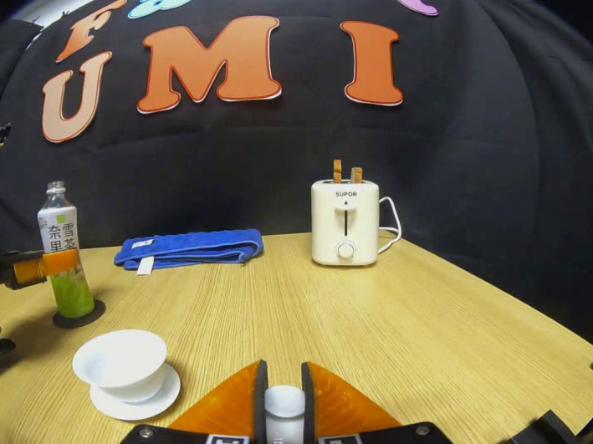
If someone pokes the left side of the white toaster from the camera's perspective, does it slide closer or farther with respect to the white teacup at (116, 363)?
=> Farther.
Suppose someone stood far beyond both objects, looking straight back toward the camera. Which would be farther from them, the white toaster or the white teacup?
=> The white teacup.
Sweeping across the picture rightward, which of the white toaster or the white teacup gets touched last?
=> The white toaster.
